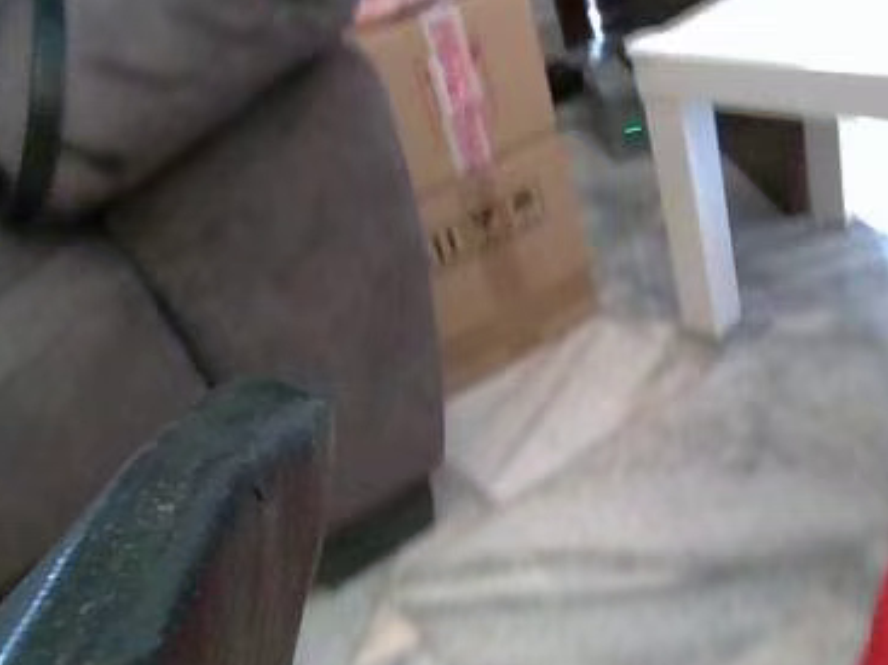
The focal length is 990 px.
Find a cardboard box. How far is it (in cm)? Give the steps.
Pixel: (509, 97)
Edges: (438, 3), (500, 161)
Span in pixels = √((500 − 438)² + (161 − 3)²) = 170 px
Physical span ≈ 17.2 cm
Distance from the camera = focal length × physical span / span in pixels = 990 × 17.2 / 170 = 100.2 cm
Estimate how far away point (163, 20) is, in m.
0.620
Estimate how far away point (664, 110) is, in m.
0.958
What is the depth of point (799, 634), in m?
0.783
